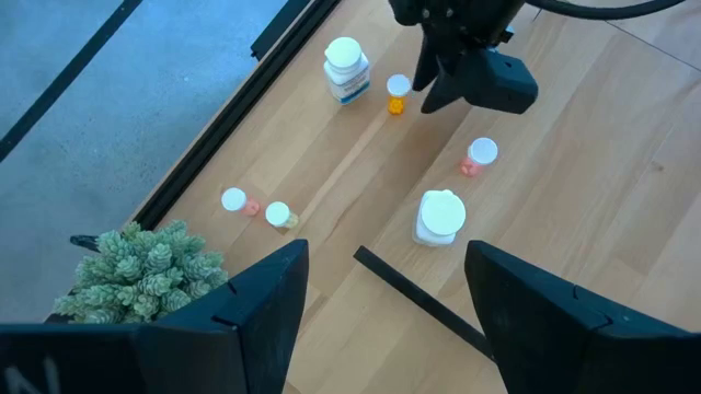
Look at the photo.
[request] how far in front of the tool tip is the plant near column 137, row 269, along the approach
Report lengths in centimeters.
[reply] 18.9 cm
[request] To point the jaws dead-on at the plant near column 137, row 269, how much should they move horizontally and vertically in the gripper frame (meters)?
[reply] 0.212 m left, 0.117 m down
